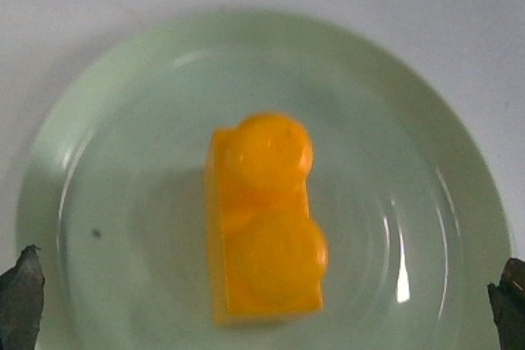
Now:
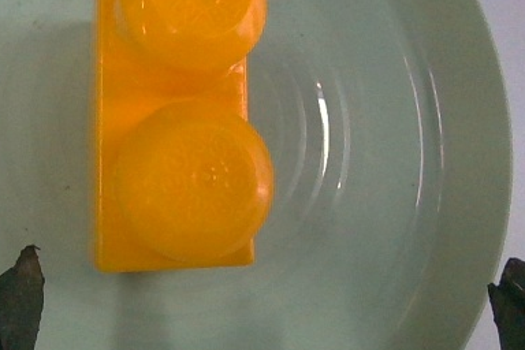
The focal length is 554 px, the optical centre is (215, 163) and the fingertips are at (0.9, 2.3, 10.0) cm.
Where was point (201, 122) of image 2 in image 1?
[282, 218]
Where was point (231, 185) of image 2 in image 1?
[302, 251]
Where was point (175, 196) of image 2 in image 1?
[271, 261]
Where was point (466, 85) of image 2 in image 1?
[469, 187]
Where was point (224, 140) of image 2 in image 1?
[296, 228]
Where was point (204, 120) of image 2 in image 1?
[283, 217]
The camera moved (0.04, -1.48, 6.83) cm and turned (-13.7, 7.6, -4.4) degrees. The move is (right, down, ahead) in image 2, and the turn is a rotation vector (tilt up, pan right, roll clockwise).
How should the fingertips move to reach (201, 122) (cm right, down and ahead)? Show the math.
Same point in image 1: (282, 218)
Lens distortion: small
Without the rotation = (282, 218) rotated by (13.7, -7.6, 4.4) degrees = (209, 87)
Parallax in y = 87 - 122 = -35 px
Pixels from centre = 87 - 163 = -76 px
Depth = (focal length · move down - pixels from centre · move ahead) / parallax = (554 · (-1.48) - (-76) · 6.83) / (-35) = (-819.92 - (-519.08)) / (-35) = -300.84 / (-35) = 8.6 cm
Right of the camera = (x - centre x) · depth / focal length = (201 - 215) · 8.6 / 554 = -0.2 cm
Down from the camera = (y - centre y) · depth / focal length = (122 - 163) · 8.6 / 554 = -0.6 cm
Offset = (right, down, depth) - fingertips = (-0.2, -0.6, 8.6) - (0.9, 2.3, 10.0) = (-1.1, -2.9, -1.4) cm
Is that point where the fingertips would close? no
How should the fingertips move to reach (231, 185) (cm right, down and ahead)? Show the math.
Same point in image 1: (302, 251)
Lens distortion: small
Without the rotation = (302, 251) rotated by (13.7, -7.6, 4.4) degrees = (225, 121)
Parallax in y = 121 - 185 = -64 px
Pixels from centre = 121 - 163 = -42 px
Depth = (focal length · move down - pixels from centre · move ahead) / parallax = (554 · (-1.48) - (-42) · 6.83) / (-64) = (-819.92 - (-286.86)) / (-64) = -533.06 / (-64) = 8.3 cm
Right of the camera = (x - centre x) · depth / focal length = (231 - 215) · 8.3 / 554 = 0.2 cm
Down from the camera = (y - centre y) · depth / focal length = (185 - 163) · 8.3 / 554 = 0.3 cm
Offset = (right, down, depth) - fingertips = (0.2, 0.3, 8.3) - (0.9, 2.3, 10.0) = (-0.7, -2.0, -1.7) cm
Is that point where the fingertips would close? no
